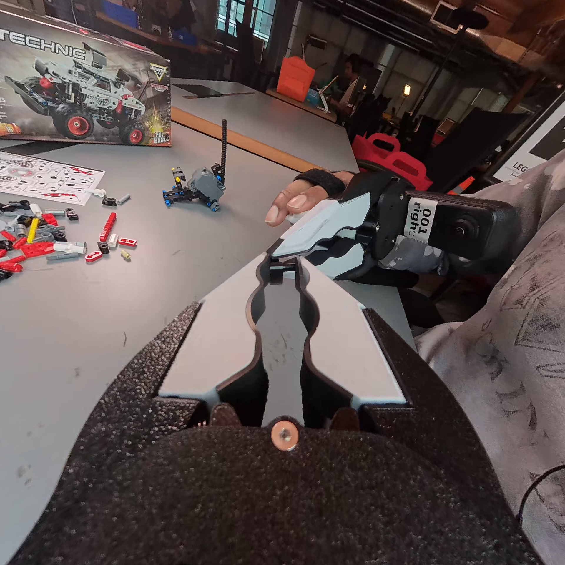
The depth of the spot at x=9, y=248 is 221 millimeters.
The range from the camera to the spot at x=3, y=297 is 191 millimeters.
In camera coordinates, the spot at x=259, y=401 has a depth of 194 millimeters.
Subtracting the depth of the spot at x=499, y=314 from that of the spot at x=272, y=84 gives 2824 millimeters.
Measured from the camera, the spot at x=249, y=101 is 1084 millimeters away.
The spot at x=53, y=119 sits 359 millimeters from the camera.
The direct distance between the spot at x=272, y=84 and the spot at x=9, y=248 works out to 3797 millimeters.
